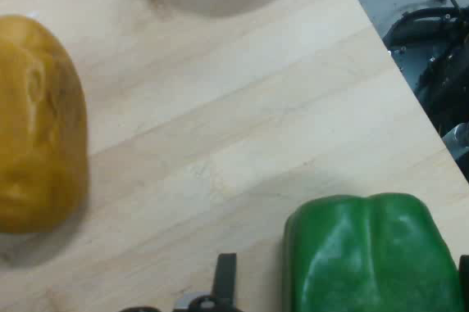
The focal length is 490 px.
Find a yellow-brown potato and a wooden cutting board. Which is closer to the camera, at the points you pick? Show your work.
Yellow-brown potato: pixel (37, 123), depth ≈ 19.5 cm
Wooden cutting board: pixel (221, 123), depth ≈ 24.3 cm
Depths: 19.5 < 24.3
Closer to the camera: yellow-brown potato
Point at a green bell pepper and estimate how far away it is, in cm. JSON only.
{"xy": [373, 270], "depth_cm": 16.9}
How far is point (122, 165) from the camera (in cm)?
23.8
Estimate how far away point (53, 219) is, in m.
0.21
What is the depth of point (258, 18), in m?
0.26
